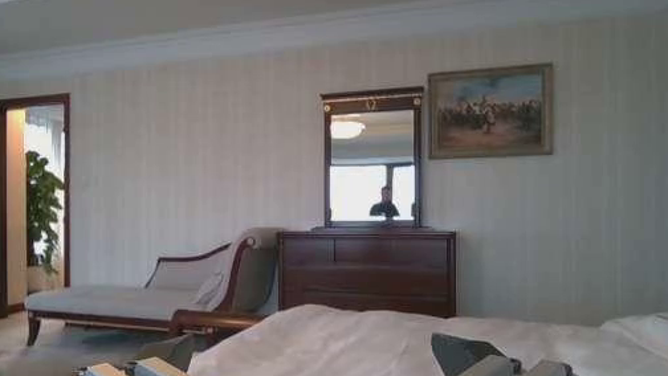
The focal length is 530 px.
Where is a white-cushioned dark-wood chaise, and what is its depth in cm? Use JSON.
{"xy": [228, 278], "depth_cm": 331.9}
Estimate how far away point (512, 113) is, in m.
3.463
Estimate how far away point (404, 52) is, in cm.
366.9
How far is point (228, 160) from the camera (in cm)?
406.4
